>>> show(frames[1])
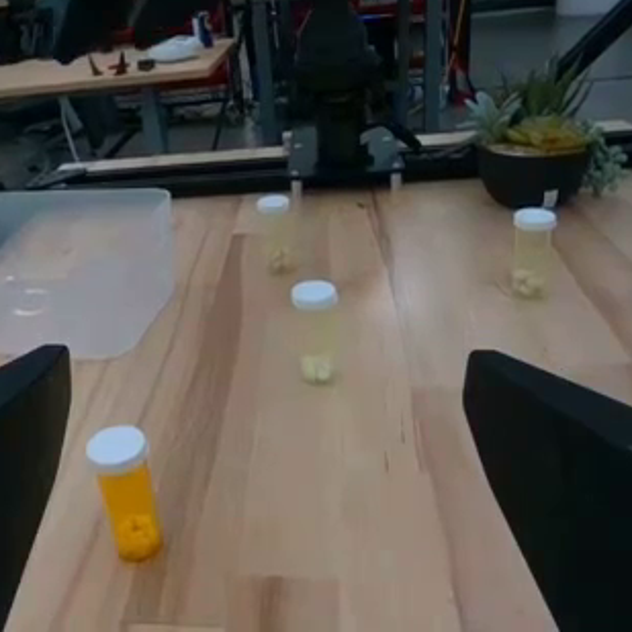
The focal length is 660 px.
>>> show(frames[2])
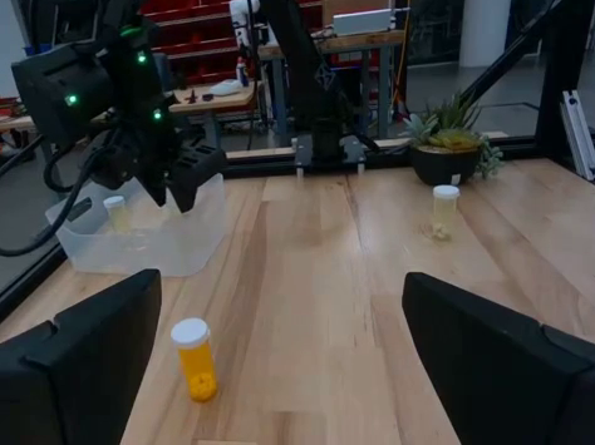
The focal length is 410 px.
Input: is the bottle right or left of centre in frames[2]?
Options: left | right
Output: left
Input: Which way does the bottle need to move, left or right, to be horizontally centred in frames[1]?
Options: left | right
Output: right
